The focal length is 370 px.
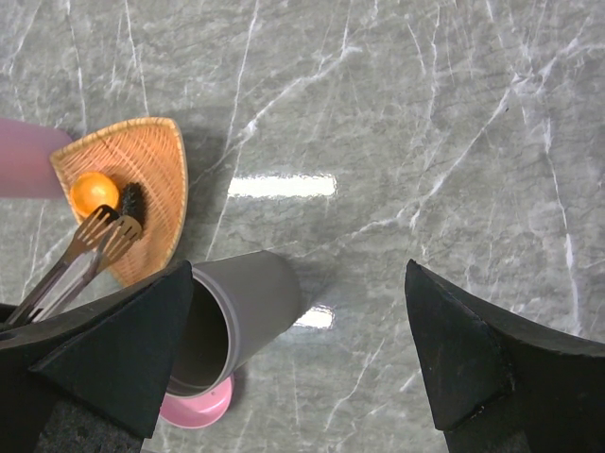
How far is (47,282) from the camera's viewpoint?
43.3 cm

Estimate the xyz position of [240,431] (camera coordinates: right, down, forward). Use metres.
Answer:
(-0.086, 0.260, 0.461)

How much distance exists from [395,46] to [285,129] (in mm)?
146

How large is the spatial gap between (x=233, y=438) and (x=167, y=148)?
36.9 cm

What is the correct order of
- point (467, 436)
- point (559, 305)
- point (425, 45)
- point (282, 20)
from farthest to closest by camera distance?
point (282, 20), point (425, 45), point (559, 305), point (467, 436)

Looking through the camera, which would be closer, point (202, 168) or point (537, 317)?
point (537, 317)

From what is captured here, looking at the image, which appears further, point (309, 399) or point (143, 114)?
point (143, 114)

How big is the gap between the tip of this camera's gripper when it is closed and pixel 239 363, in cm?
18.8

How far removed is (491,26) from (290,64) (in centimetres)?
20.9

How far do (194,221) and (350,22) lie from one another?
29.6 centimetres

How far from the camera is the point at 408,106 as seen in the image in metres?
0.386

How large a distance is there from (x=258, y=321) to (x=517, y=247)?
0.840 feet

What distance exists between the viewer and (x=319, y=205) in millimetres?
420

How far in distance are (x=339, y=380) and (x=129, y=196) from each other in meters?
0.343

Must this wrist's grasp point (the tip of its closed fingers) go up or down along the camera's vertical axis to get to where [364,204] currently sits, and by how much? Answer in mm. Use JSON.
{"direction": "up", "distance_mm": 40}

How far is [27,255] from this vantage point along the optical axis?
1.868 ft

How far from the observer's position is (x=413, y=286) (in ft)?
0.446

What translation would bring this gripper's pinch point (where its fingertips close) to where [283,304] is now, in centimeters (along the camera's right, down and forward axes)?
(-2.1, 6.3, 22.8)

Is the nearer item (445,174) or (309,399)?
(445,174)

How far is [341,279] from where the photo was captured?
1.360ft

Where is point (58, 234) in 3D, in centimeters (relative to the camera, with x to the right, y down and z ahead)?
(-37.3, 1.5, 54.8)

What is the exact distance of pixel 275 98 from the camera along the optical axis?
0.432m

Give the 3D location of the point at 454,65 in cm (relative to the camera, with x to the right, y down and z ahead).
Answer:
(14.5, -15.9, 37.1)

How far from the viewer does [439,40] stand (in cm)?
37.4

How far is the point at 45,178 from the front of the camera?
0.492 meters

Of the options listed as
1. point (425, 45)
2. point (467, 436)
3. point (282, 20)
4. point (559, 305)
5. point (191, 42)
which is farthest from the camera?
point (191, 42)

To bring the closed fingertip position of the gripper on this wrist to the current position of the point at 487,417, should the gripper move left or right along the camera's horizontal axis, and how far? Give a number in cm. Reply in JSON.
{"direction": "right", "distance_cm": 4.4}
